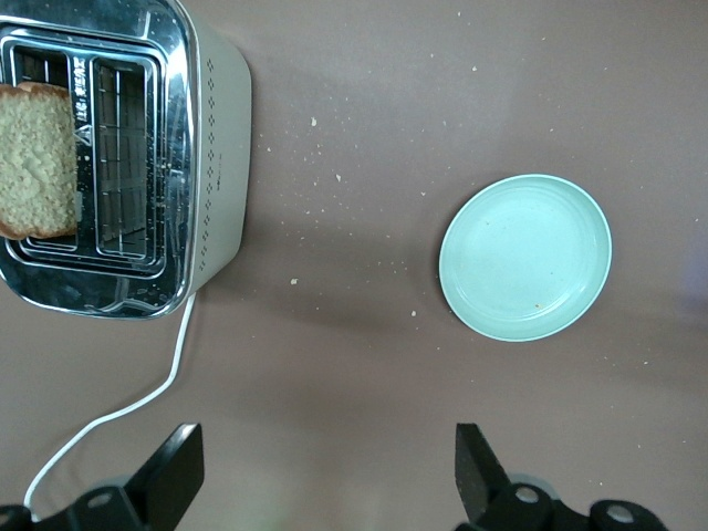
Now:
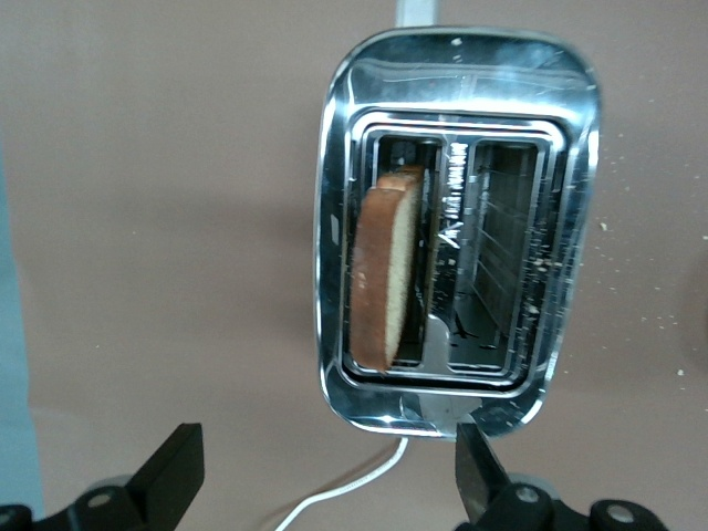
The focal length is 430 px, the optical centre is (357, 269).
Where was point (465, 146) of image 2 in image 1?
[83, 61]
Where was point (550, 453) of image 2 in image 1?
[311, 384]
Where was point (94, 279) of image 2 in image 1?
out of view
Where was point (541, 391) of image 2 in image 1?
[178, 276]
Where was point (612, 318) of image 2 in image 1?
[353, 261]
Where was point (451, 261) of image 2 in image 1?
[87, 157]
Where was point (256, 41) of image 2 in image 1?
out of view
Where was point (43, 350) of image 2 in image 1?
out of view
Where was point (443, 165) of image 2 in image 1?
[69, 76]
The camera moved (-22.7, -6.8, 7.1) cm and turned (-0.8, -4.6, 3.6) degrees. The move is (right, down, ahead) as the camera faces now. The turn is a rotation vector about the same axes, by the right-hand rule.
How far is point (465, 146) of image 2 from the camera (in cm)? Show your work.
Match in image 1: (83, 61)
Lens distortion: small
Corrected for the turn = (83, 61) rotated by (0.8, 4.6, -3.6) degrees = (116, 79)
Shift in x = 116 - 465 = -349 px
Pixels from centre = 116 - 357 = -241 px
Depth = (focal length * move right - pixels from centre * move ahead) / shift = (430 * (-22.7) - (-241) * 7.1) / (-349) = (-9761 - (-1711.1)) / (-349) = -8049.9 / (-349) = 23.1 cm
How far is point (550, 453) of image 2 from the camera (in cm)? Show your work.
Match in image 1: (311, 384)
Lens distortion: small
Corrected for the turn = (311, 384) rotated by (0.8, 4.6, -3.6) degrees = (353, 379)
Shift in x = 353 - 550 = -197 px
Pixels from centre = 353 - 357 = -4 px
Depth = (focal length * move right - pixels from centre * move ahead) / shift = (430 * (-22.7) - (-4) * 7.1) / (-197) = (-9761 - (-28.4)) / (-197) = -9732.6 / (-197) = 49.4 cm
